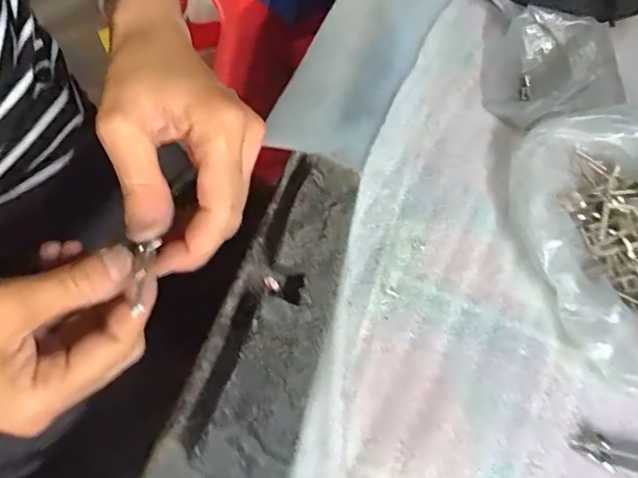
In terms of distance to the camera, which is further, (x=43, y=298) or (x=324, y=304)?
(x=324, y=304)

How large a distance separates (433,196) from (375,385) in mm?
128

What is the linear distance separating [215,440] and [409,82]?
0.907 feet

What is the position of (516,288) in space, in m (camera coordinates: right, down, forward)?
(0.119, 0.028, 0.325)

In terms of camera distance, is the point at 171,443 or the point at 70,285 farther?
the point at 171,443

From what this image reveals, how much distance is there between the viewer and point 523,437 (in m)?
0.28

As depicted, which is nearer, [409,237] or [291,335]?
[291,335]

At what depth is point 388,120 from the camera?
14.08 inches

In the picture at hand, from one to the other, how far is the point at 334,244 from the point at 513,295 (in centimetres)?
11.6

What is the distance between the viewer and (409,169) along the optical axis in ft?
1.14

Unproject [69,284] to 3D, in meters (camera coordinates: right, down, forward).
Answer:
(-0.106, 0.018, 0.218)

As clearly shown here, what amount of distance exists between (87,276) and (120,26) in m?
0.12

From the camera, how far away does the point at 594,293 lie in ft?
1.02

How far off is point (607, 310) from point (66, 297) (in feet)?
0.92

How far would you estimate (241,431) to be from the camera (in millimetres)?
236

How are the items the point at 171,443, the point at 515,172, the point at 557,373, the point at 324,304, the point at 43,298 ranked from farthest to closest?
the point at 515,172 > the point at 557,373 > the point at 324,304 > the point at 171,443 > the point at 43,298

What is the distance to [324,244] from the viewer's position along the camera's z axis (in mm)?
290

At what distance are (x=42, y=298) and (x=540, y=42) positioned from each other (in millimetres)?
414

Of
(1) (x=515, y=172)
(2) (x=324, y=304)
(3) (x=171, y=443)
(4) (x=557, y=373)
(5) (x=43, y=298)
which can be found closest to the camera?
(5) (x=43, y=298)

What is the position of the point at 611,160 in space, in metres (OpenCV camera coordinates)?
(0.208, -0.058, 0.377)

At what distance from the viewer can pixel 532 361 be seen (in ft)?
1.00

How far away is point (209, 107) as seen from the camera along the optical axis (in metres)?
0.22

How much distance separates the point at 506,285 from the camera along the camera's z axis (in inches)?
12.78
